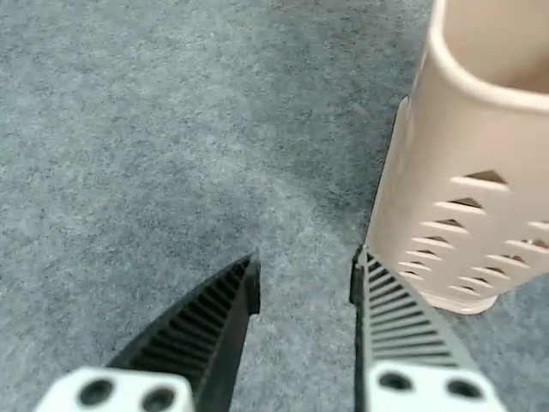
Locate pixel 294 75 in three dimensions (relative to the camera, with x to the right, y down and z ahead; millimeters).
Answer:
(17, -96, 289)

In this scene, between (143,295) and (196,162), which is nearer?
(143,295)

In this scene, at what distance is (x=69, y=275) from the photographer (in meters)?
0.229

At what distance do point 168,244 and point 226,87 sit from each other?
12.7 cm

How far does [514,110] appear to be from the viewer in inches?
2.91

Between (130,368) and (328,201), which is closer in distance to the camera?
(130,368)

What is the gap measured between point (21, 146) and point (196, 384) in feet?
0.879

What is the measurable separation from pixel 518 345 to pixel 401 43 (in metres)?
0.221

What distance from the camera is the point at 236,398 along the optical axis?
192 millimetres

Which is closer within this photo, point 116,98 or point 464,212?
point 464,212

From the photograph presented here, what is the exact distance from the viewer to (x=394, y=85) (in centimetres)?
27.8

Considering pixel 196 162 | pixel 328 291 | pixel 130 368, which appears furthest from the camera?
pixel 196 162

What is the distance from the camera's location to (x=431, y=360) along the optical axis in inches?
3.22

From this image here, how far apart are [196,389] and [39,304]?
18.5cm

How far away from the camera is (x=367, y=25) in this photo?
30.9 centimetres

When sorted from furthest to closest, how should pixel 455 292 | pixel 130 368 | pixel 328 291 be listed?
pixel 328 291, pixel 455 292, pixel 130 368

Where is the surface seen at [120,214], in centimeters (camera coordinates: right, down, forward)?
(-9.6, 0.6, 24.6)

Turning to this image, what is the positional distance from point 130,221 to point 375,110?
179mm

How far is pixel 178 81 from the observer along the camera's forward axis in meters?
0.295

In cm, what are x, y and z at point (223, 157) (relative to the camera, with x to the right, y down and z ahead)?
(-3.3, -3.2, 26.0)

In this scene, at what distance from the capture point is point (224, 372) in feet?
0.321

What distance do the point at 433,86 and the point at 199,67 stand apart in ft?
0.811

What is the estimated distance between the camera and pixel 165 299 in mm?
218
